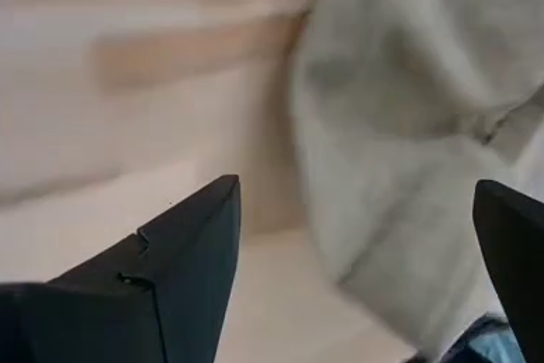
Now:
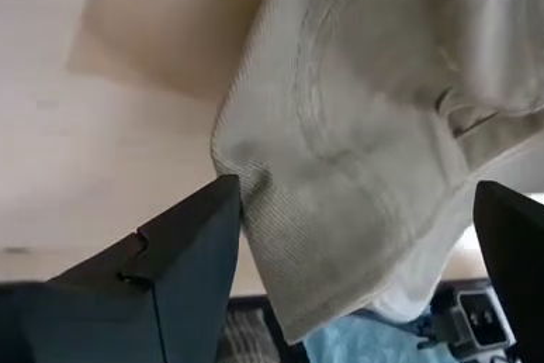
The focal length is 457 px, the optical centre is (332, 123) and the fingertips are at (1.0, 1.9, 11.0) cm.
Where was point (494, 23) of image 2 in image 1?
[452, 54]
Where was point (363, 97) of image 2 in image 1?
[393, 151]
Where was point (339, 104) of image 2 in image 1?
[377, 166]
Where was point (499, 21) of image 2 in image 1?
[456, 51]
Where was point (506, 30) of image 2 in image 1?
[465, 54]
